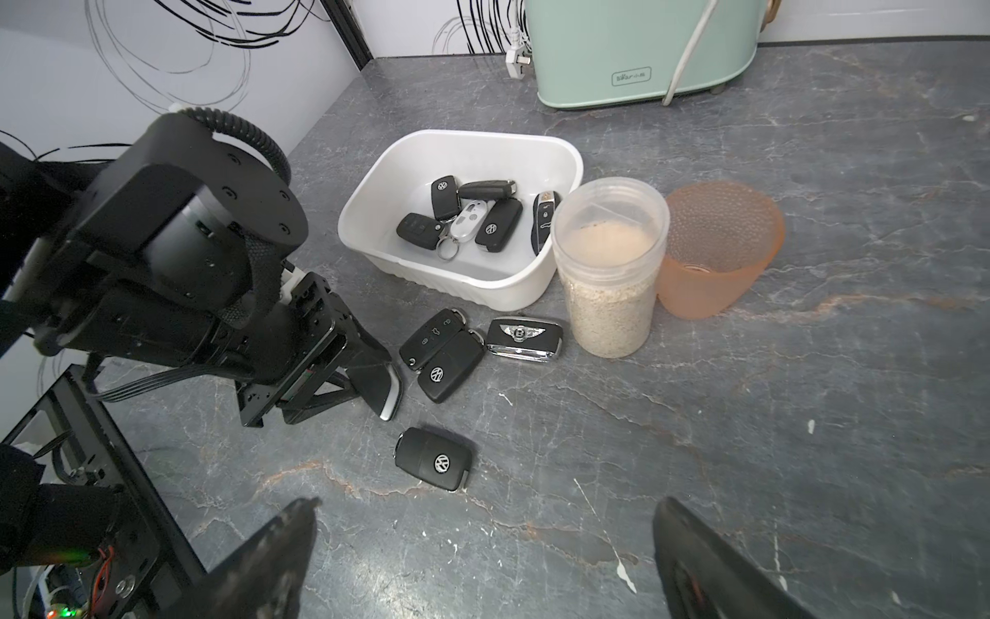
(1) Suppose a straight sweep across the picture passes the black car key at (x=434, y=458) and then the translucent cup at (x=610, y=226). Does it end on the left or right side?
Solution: Right.
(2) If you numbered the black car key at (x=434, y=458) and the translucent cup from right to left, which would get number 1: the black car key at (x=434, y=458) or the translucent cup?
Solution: The translucent cup.
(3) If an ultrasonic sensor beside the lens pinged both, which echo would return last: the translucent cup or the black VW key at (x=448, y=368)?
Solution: The black VW key.
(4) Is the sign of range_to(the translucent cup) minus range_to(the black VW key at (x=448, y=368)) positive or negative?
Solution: Negative.
